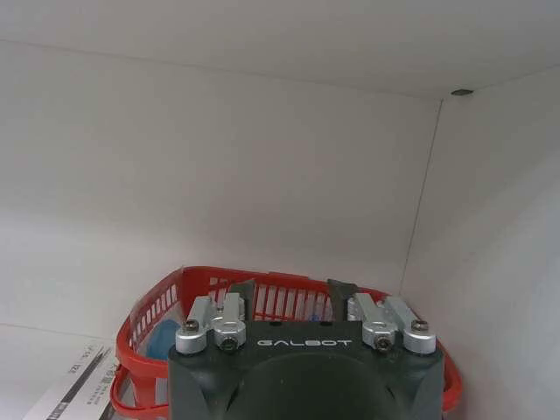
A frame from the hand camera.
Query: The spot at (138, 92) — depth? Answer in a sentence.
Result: Relative to the camera, the spot at (138, 92) sits at a depth of 38.6 cm.
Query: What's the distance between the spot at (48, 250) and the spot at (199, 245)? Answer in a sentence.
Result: A string stretched from the spot at (48, 250) to the spot at (199, 245) would measure 18.9 cm.
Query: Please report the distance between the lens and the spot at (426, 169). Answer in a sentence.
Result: Looking through the camera, the spot at (426, 169) is about 39.6 cm away.
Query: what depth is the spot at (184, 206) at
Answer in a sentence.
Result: The range from the camera to the spot at (184, 206) is 41.2 cm.
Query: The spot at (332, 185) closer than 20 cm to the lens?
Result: no
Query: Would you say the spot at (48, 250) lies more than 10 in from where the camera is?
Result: yes
